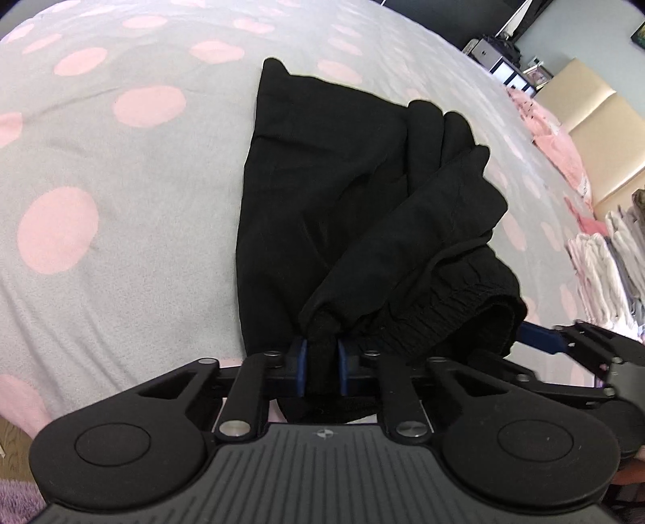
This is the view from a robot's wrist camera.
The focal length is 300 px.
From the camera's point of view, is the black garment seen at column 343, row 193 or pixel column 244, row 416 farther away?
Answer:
black garment seen at column 343, row 193
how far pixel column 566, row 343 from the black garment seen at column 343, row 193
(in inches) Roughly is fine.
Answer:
9
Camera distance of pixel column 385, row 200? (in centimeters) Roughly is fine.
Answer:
28
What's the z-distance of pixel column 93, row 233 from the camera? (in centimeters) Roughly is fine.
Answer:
17
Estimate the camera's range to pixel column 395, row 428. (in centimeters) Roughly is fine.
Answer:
6
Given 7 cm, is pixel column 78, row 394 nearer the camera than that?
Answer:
no
